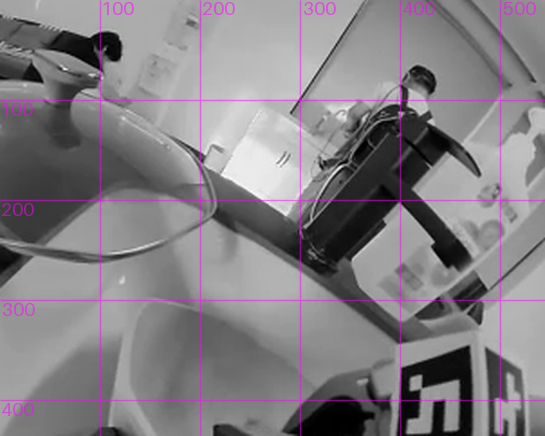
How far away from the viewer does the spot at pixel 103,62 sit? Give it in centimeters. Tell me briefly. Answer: About 149 centimeters.
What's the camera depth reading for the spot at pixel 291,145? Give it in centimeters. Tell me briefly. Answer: Depth: 213 centimeters.
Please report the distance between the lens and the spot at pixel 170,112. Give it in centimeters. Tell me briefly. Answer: Estimated at 231 centimeters.
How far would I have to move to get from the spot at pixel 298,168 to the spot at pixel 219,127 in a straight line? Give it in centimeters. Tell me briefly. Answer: It comes to 79 centimeters.
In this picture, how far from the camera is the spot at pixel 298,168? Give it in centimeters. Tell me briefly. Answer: It's 221 centimeters away.
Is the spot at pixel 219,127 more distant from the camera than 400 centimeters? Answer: No.
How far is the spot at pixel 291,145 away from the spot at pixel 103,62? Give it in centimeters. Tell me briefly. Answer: I get 139 centimeters.
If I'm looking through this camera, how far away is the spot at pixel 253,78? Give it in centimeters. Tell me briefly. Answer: 227 centimeters.
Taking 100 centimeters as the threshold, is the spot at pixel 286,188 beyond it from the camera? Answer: Yes.
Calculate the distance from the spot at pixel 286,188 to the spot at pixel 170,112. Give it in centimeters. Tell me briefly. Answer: ~119 centimeters
